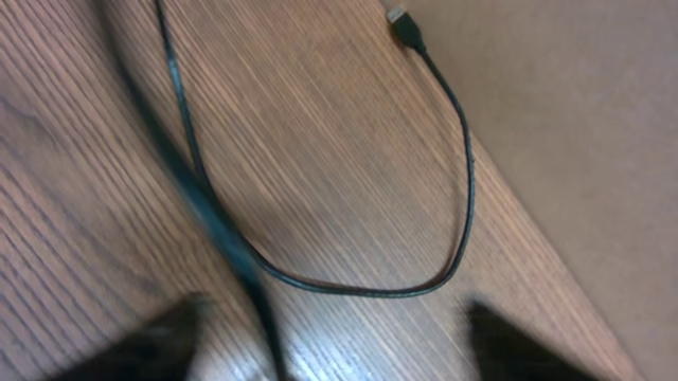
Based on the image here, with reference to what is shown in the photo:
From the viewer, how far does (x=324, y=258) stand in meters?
0.22

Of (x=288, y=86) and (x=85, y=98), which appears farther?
(x=288, y=86)

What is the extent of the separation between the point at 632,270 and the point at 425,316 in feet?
0.55

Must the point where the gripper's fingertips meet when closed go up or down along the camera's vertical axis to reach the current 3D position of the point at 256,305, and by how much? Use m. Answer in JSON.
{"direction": "down", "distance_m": 0.034}

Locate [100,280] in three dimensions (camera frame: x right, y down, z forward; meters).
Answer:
(-0.127, 0.048, 0.180)

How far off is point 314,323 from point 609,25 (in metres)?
0.24

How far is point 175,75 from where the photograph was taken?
0.22 meters

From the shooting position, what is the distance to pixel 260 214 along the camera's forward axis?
217 millimetres

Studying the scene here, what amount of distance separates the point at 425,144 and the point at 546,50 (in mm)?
101

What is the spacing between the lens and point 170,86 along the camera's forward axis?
0.22 metres

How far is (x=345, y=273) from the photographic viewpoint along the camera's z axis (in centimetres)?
22.7

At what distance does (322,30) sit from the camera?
26.7 centimetres

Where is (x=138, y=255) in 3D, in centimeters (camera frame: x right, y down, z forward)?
(-11.2, 3.6, 18.9)

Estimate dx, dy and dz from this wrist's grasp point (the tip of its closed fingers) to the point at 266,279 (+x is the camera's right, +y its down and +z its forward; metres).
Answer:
(-0.044, 0.020, 0.114)

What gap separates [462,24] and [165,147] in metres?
0.23

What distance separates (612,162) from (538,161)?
49 millimetres

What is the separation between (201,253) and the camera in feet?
0.66

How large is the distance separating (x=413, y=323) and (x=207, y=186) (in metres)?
0.16

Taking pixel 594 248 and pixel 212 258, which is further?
pixel 594 248

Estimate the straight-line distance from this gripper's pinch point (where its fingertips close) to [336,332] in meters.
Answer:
0.13

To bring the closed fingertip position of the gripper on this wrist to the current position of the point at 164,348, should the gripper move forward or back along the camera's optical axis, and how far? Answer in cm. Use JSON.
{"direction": "back", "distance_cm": 2.5}

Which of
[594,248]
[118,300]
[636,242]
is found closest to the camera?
[118,300]

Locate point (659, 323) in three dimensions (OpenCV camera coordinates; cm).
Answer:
(24.6, 10.2, 26.3)

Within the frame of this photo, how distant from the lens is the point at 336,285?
0.22 m

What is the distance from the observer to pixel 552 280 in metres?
0.28

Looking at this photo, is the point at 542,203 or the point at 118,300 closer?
the point at 118,300

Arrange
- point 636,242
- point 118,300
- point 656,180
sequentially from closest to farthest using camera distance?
point 118,300 < point 656,180 < point 636,242
